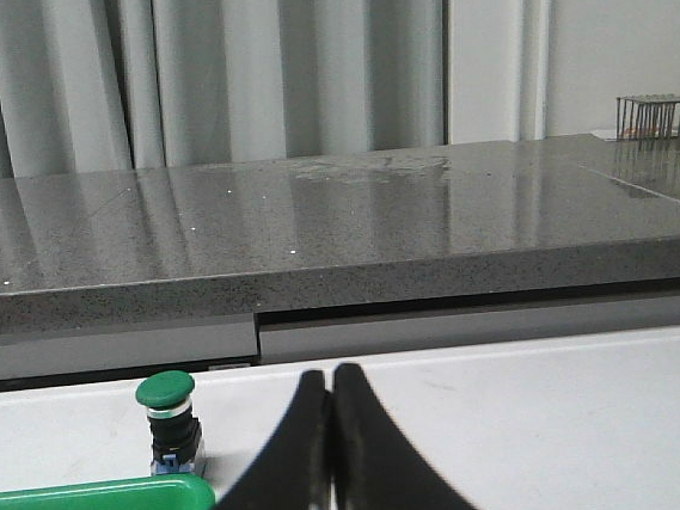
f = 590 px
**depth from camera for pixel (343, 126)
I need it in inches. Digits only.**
45.9

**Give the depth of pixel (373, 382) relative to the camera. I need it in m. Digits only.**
0.524

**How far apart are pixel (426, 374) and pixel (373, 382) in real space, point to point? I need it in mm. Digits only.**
49

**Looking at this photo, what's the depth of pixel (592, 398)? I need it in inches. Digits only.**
19.3

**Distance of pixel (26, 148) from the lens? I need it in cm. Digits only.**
108.8

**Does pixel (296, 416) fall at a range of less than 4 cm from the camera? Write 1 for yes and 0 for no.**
0

